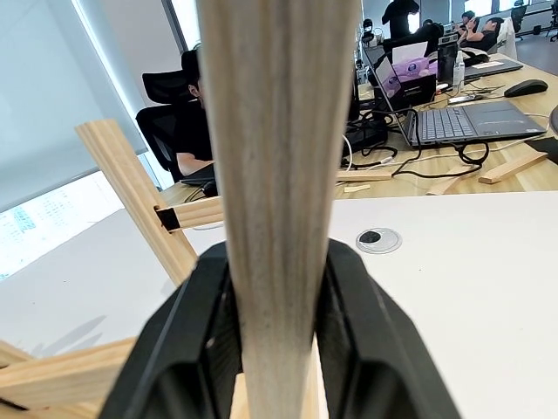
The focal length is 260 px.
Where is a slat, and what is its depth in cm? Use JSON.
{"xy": [123, 178], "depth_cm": 17.6}
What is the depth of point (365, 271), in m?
0.069
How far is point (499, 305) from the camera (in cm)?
23.6
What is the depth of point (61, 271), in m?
0.535
